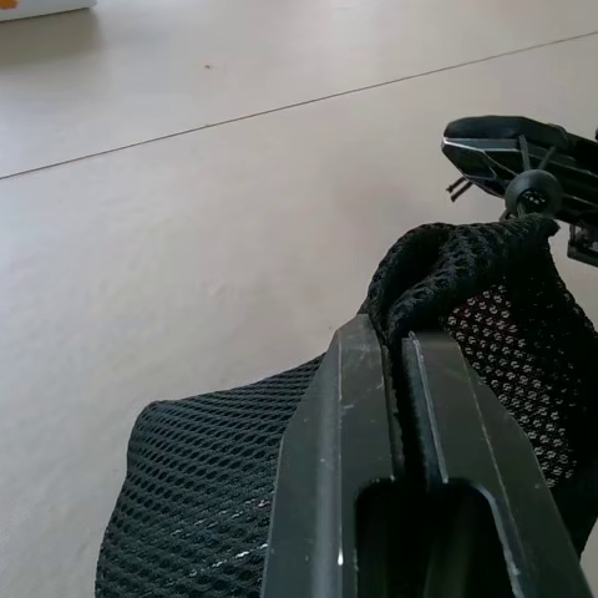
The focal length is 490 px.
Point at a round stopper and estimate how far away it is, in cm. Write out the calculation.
Location: (532, 189)
Edge pixels: (505, 191), (561, 195)
Size in the image = √((561 − 505)² + (195 − 191)²) = 56 px
Physical size ≈ 2.0 cm
Depth = focal length × physical size / size in the image = 490 × 2.0 / 56 = 17.5 cm
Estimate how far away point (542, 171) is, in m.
0.184
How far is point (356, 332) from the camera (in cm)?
8.2
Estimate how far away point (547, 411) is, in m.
0.116
